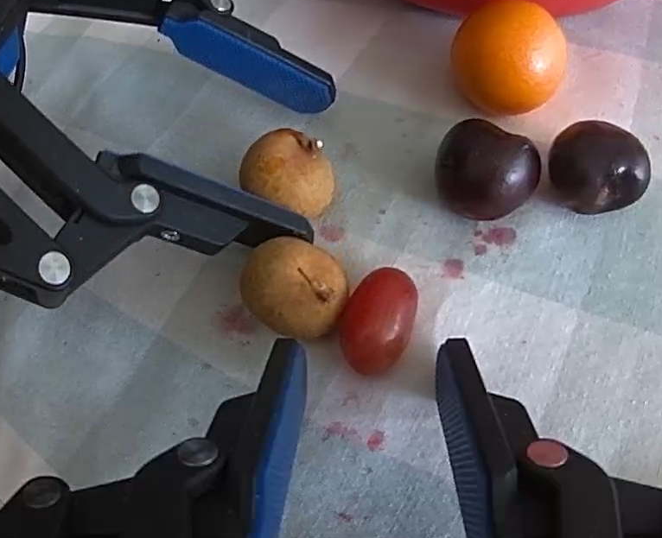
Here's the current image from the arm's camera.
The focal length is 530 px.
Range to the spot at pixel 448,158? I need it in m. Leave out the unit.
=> 0.141
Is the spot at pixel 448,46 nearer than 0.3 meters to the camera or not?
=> Yes
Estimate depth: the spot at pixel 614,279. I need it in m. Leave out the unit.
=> 0.132
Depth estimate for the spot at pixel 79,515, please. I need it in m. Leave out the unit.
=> 0.069
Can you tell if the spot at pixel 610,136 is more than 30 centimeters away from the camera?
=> No
